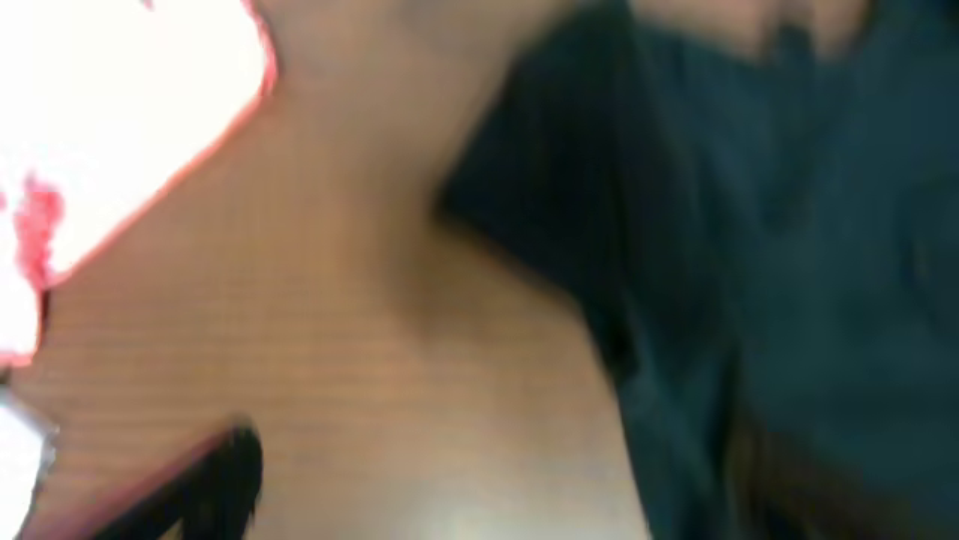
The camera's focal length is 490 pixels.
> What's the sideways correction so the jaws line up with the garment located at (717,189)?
11.5 centimetres right
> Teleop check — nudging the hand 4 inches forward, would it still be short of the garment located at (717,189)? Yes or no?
yes
